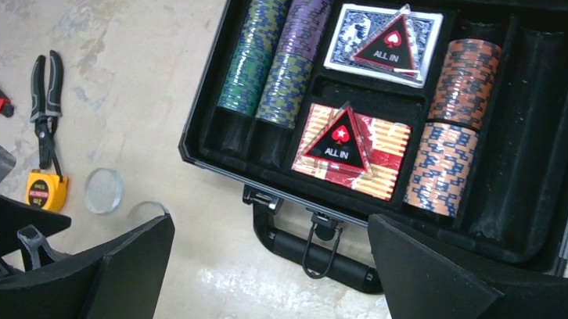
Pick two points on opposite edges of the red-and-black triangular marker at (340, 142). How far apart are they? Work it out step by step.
Physical size ≈ 4.8 cm
Opposite edges: (335, 162), (351, 110)
Size in the image = √((351 - 335)² + (162 - 110)²) = 54 px
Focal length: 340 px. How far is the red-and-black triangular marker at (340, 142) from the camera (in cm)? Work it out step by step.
Distance from the camera = focal length · physical size / size in the image = 340 · 4.8 / 54 = 30.2 cm
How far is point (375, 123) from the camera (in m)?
0.296
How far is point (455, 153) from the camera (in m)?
0.253
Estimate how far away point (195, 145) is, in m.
0.345
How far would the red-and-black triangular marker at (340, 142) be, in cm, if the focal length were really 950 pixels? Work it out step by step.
Distance from the camera = focal length · physical size / size in the image = 950 · 4.8 / 54 = 84.4 cm
